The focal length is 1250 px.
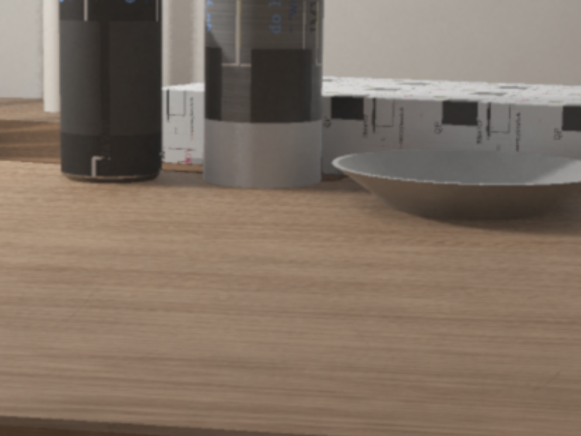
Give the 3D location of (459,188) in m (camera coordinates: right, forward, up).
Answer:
(0.087, 0.644, 0.015)

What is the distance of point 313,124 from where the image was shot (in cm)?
78.1

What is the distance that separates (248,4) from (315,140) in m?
0.10

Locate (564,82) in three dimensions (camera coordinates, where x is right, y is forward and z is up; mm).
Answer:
(308, 1403, 152)

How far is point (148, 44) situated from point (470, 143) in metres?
0.21

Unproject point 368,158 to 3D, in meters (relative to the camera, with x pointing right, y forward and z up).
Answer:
(0.048, 0.761, 0.036)

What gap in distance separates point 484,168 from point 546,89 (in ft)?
0.56

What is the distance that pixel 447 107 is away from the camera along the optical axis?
79.7 cm

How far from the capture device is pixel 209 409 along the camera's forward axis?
0.35 metres

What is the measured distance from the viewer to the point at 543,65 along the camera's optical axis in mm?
1403

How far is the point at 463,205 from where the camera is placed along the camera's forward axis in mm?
661

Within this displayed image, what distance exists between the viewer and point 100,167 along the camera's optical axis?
778 mm

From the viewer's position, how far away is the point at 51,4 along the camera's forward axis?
4.127ft

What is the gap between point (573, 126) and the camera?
769 millimetres

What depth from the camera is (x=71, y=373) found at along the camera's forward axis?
38.4 centimetres
